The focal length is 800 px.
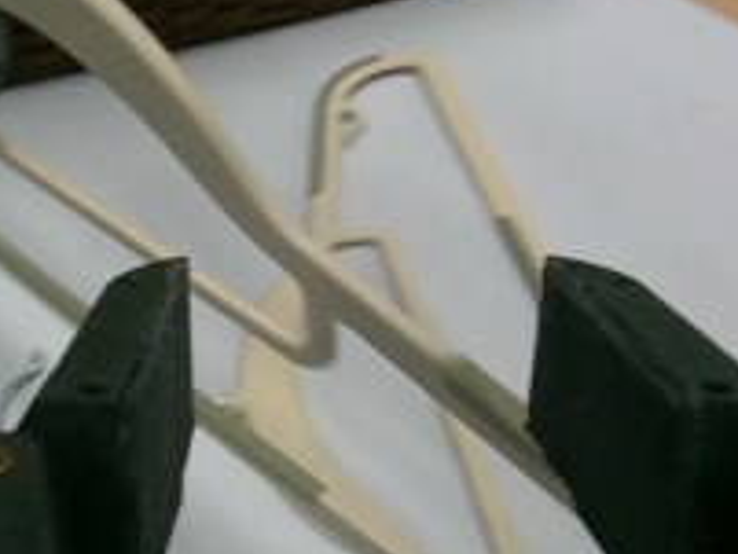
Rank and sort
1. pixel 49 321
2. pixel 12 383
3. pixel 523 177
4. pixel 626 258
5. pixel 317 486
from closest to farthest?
pixel 317 486, pixel 12 383, pixel 49 321, pixel 626 258, pixel 523 177

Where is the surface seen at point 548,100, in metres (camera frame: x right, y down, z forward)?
(0.089, -0.088, 0.408)

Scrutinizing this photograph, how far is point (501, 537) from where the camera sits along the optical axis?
0.770ft

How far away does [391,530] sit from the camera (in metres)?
0.235

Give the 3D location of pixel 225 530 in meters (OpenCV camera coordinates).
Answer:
(-0.042, 0.074, 0.231)

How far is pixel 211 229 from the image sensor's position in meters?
0.323

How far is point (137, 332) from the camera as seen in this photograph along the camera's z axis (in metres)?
0.083

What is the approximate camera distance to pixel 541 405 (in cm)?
10.7

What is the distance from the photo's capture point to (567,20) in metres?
0.471

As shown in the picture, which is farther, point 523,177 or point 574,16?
point 574,16

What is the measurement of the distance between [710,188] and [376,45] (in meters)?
0.186

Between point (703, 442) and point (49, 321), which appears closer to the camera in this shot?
point (703, 442)

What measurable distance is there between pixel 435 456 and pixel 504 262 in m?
0.098

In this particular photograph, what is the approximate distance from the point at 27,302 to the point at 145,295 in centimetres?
22.0

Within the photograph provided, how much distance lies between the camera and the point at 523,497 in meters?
0.247

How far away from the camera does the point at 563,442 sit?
3.88 inches

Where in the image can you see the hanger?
[126,71]

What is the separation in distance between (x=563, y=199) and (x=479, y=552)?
0.566 ft
